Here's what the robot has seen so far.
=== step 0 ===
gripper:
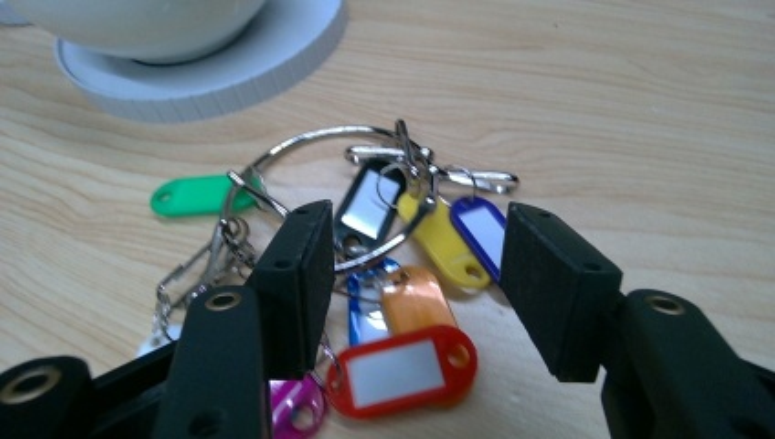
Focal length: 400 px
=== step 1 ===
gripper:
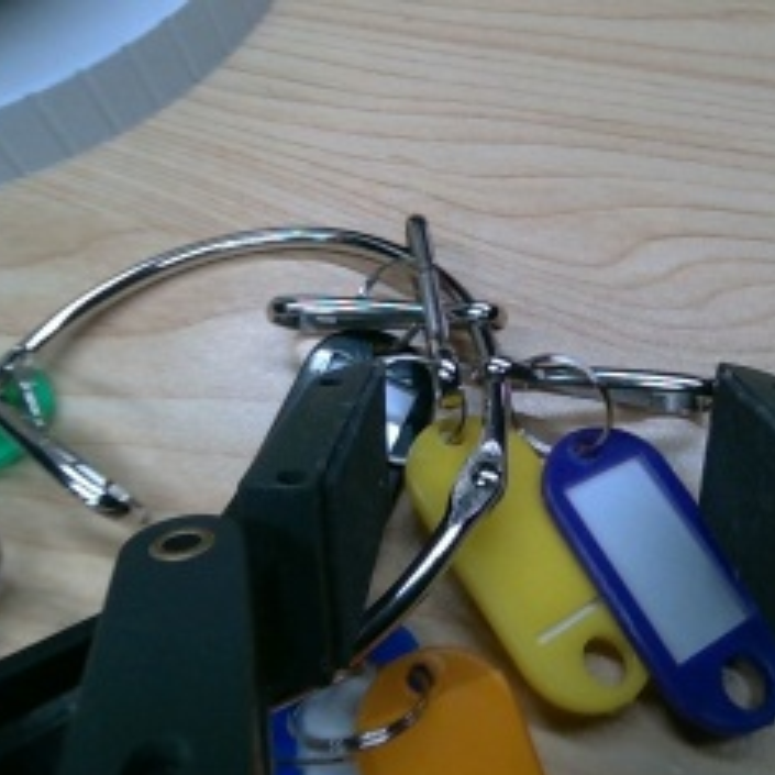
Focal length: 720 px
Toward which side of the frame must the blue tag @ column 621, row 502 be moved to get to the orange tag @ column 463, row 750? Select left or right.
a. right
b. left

b. left

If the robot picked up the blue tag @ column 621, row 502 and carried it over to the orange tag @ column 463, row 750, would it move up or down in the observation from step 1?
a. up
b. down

b. down

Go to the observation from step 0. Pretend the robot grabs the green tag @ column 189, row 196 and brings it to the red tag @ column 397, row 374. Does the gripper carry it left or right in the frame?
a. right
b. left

a. right

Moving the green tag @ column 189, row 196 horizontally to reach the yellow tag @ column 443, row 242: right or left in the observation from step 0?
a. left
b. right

b. right

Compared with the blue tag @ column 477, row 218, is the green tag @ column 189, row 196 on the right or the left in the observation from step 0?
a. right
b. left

b. left

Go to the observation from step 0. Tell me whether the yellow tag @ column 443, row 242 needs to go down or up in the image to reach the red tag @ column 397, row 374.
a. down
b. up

a. down

